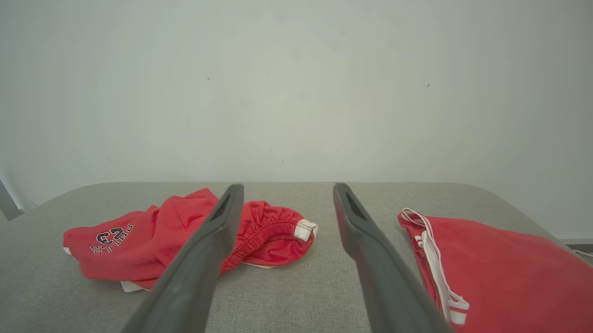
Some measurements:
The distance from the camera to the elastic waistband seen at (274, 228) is 11 in.
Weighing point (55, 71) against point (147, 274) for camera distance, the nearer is point (147, 274).
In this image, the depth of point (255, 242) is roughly 10 in.
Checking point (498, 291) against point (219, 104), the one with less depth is point (498, 291).
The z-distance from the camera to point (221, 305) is 10 in.
